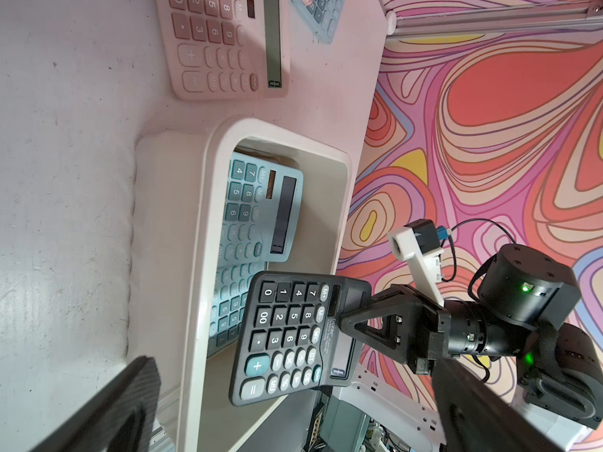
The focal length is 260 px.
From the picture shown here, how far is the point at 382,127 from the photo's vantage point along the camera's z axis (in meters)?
0.76

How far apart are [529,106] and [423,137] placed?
0.737ft

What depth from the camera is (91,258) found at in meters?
0.25

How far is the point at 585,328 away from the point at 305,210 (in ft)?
2.17

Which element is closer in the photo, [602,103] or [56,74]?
[56,74]

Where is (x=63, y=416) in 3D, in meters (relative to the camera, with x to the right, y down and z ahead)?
(-0.229, 0.172, 0.262)

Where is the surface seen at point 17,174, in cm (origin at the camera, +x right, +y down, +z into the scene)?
(-20.3, -3.5, 19.5)

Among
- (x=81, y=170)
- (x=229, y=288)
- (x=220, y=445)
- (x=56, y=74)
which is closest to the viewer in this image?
(x=56, y=74)

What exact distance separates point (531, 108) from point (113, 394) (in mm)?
815

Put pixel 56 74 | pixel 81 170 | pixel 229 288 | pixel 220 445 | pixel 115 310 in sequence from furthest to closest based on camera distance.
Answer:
pixel 229 288, pixel 115 310, pixel 220 445, pixel 81 170, pixel 56 74

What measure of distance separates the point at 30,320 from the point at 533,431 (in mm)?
322

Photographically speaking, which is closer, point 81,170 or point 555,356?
point 81,170

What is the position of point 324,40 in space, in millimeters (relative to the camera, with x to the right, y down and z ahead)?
(41, -301, 453)

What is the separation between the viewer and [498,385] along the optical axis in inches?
24.73

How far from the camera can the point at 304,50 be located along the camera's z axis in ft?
1.37

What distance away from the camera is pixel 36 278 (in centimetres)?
21.9

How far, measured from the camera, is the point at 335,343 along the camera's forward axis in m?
0.31

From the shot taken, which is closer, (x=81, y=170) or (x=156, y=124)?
(x=81, y=170)

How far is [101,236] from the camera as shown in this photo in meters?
0.25

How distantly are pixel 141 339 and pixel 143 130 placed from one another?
0.19 meters

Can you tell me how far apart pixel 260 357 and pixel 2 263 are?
214 millimetres

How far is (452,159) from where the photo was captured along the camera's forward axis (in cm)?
66.1

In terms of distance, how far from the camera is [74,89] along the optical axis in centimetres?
20.9
